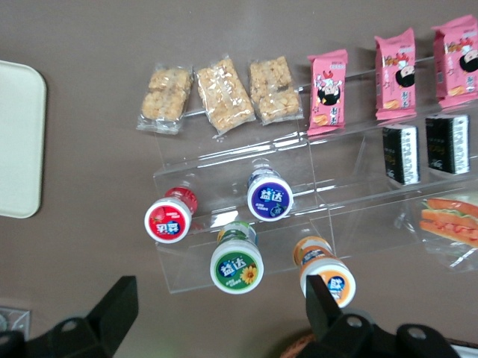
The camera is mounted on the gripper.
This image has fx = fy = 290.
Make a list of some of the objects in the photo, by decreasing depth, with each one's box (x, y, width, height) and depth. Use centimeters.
1. clear acrylic display stand: [154, 57, 324, 236], 51.6 cm
2. white plastic tray: [0, 60, 46, 159], 48.1 cm
3. packaged sandwich: [196, 57, 59, 78], 45.1 cm
4. packaged sandwich: [137, 65, 56, 69], 44.4 cm
5. packaged sandwich: [249, 56, 54, 69], 44.1 cm
6. pink snack packet: [307, 49, 41, 87], 41.8 cm
7. pink snack packet: [375, 28, 41, 92], 41.4 cm
8. pink snack packet: [432, 15, 46, 92], 41.1 cm
9. black box: [426, 115, 44, 59], 36.4 cm
10. black box: [382, 125, 38, 59], 36.2 cm
11. clear plastic container: [144, 187, 53, 57], 35.0 cm
12. packaged sandwich: [420, 192, 58, 56], 33.1 cm
13. clear plastic container: [294, 236, 62, 72], 32.2 cm
14. clear plastic container: [210, 222, 54, 73], 29.6 cm

